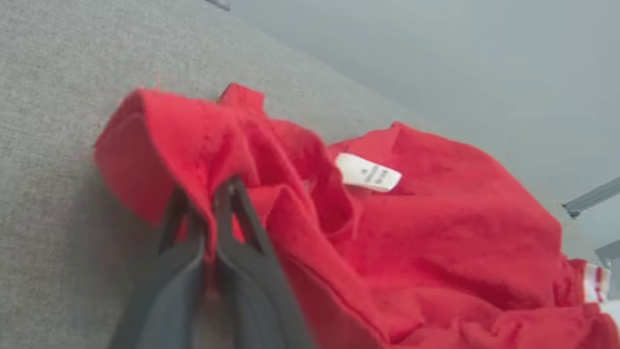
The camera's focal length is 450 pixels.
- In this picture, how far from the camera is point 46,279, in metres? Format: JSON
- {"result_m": 0.138}
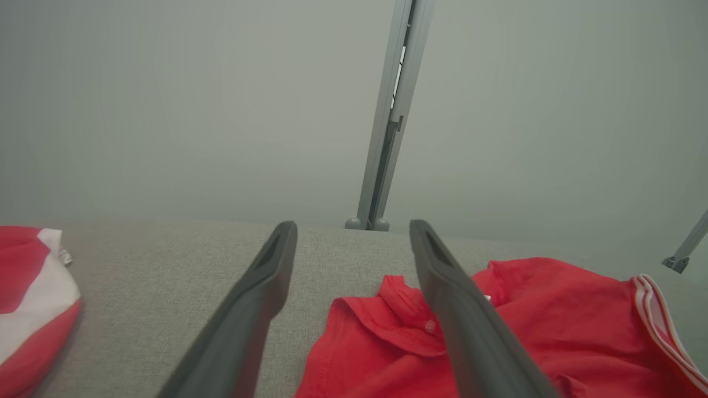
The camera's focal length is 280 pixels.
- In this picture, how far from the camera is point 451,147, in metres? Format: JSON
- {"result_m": 0.660}
